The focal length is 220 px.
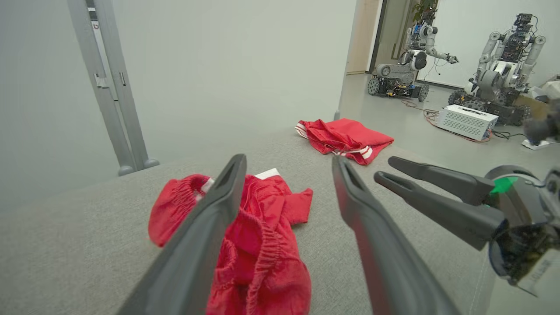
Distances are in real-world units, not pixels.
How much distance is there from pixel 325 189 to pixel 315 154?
0.123 m

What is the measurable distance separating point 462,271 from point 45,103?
33.71 inches

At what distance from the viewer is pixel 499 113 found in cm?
186.5

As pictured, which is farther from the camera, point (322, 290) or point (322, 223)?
point (322, 223)

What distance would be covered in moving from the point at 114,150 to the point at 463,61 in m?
4.044

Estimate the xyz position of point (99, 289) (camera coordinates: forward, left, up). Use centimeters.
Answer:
(19.8, 17.6, -13.8)

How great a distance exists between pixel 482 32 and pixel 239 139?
11.932ft

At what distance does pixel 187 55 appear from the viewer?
2.088 feet

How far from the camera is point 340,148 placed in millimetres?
461

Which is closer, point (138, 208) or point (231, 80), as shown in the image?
point (138, 208)

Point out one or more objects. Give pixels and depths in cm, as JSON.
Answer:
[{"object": "garment", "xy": [262, 236], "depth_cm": 16.4}, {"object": "white box", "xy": [463, 120], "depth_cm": 165.4}]

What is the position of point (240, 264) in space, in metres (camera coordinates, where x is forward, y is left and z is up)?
(0.179, 0.032, -0.098)

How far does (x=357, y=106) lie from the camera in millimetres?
2341

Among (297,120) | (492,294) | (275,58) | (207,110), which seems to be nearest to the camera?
(492,294)

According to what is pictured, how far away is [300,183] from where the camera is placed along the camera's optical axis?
1.204ft

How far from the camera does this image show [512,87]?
6.425ft

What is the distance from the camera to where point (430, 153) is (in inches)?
57.26

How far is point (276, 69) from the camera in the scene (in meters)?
0.862
